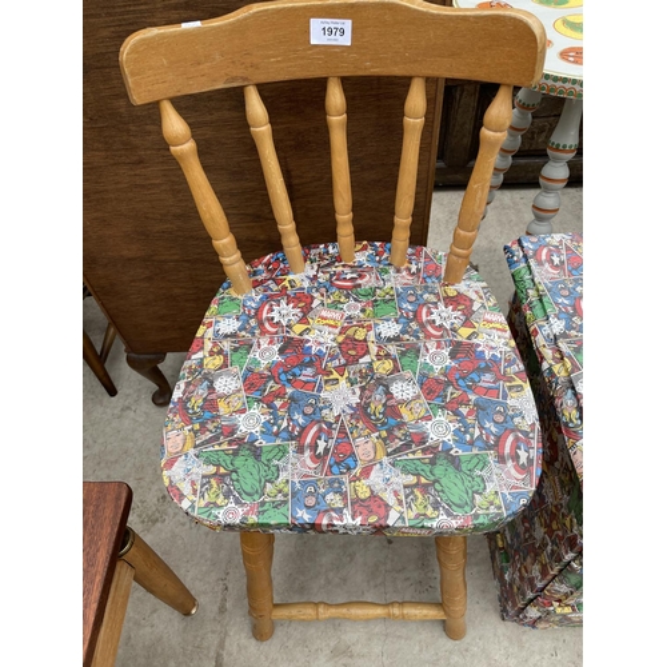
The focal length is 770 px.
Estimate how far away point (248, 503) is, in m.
0.79
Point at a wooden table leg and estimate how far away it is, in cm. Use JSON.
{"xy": [556, 167], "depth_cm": 123.9}
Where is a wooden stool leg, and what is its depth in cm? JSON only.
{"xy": [259, 580], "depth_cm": 98.9}
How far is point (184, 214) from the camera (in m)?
1.02
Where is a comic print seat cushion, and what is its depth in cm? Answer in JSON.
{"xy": [354, 403], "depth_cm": 85.3}
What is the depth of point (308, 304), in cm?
94.0
